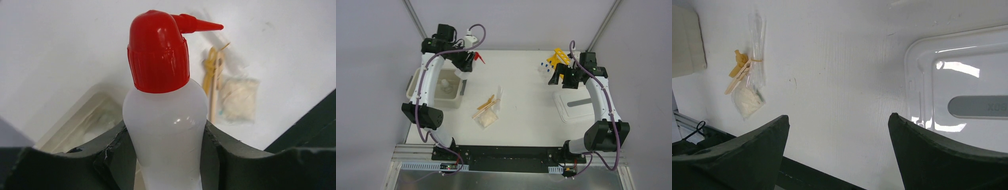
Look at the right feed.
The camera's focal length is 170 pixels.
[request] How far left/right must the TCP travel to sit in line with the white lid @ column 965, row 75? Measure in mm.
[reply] right: 184
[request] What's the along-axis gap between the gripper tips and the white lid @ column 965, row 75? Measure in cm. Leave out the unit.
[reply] 10.0
